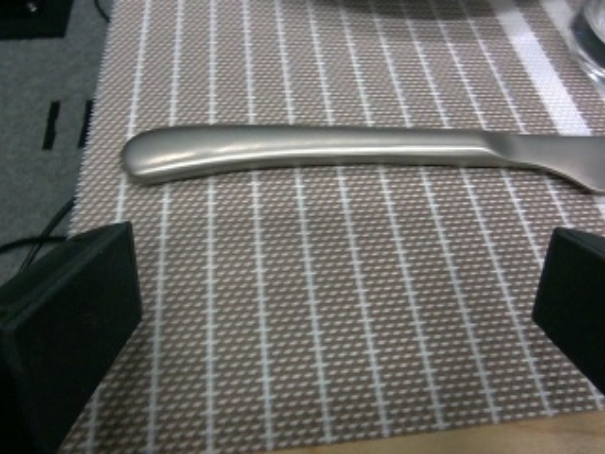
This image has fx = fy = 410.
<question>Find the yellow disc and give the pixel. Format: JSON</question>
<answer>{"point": null}</answer>
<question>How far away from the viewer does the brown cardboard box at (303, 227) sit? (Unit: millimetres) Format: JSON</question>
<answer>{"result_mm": null}</answer>
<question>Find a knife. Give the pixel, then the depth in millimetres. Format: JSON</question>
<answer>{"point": [407, 157], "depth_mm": 124}</answer>
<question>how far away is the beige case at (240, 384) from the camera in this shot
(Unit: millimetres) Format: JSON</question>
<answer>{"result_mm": null}</answer>
